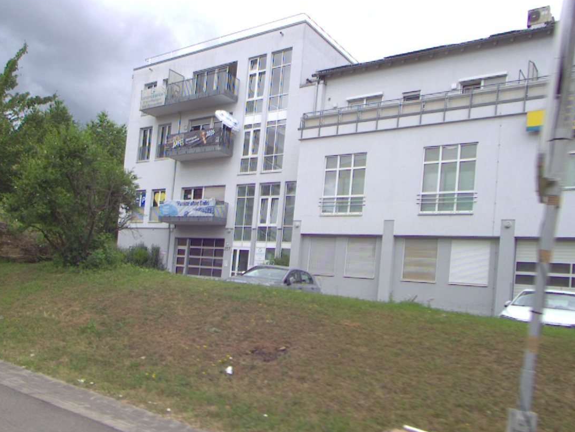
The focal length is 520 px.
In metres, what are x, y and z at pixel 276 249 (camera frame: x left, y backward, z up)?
(0.68, -30.44, -1.87)

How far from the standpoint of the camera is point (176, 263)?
115ft

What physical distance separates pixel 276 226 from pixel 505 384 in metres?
25.6

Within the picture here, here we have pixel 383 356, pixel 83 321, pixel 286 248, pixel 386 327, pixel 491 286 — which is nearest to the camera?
pixel 383 356

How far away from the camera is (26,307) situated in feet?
25.5

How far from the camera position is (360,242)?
26170 millimetres

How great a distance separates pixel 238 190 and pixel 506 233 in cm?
1603

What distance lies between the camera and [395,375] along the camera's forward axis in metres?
5.61

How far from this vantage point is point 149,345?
645 cm

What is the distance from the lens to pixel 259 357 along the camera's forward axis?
19.9ft

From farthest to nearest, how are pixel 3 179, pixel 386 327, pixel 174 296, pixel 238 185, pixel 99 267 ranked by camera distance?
pixel 238 185 → pixel 3 179 → pixel 99 267 → pixel 174 296 → pixel 386 327

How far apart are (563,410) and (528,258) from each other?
60.5ft

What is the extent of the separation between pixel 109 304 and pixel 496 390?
17.6 feet

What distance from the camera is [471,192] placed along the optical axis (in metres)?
23.4

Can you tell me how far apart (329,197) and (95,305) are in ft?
66.6

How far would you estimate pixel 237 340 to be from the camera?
6494 millimetres

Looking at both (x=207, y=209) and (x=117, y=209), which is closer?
(x=117, y=209)

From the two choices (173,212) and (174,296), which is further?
(173,212)

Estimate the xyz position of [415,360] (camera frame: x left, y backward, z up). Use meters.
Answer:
(-1.43, -5.95, -1.57)

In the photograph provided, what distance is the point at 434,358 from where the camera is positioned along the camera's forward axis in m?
5.97

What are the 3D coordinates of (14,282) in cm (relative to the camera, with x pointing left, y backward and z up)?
(498, -903, -115)

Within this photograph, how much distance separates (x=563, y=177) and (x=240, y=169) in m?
29.9
